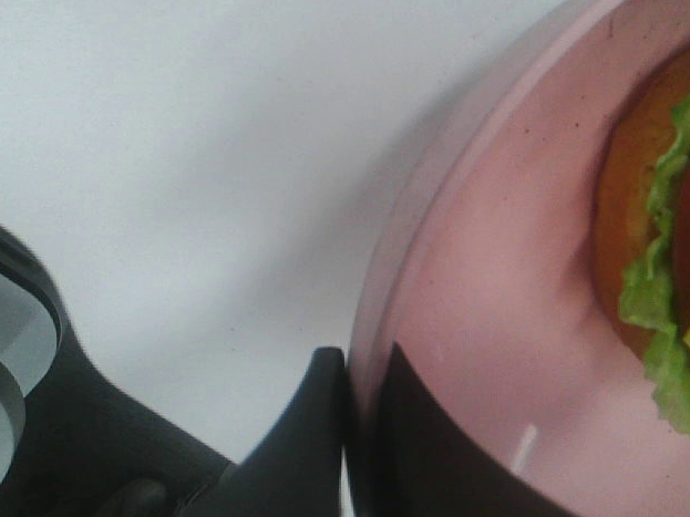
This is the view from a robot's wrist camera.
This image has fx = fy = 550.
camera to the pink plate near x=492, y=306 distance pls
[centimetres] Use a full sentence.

The camera sees the pink plate near x=492, y=306 at a depth of 13.8 centimetres.

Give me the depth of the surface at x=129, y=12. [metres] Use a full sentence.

The surface at x=129, y=12 sits 0.176 metres from the camera.

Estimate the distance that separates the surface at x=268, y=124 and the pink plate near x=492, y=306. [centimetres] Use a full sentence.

The surface at x=268, y=124 and the pink plate near x=492, y=306 sit about 10.7 centimetres from each other.

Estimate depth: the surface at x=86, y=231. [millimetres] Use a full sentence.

Relative to the camera, the surface at x=86, y=231 sits at a depth of 189 millimetres.

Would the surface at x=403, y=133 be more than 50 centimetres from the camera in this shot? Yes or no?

No

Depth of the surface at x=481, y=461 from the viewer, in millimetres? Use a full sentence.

The depth of the surface at x=481, y=461 is 75 millimetres.

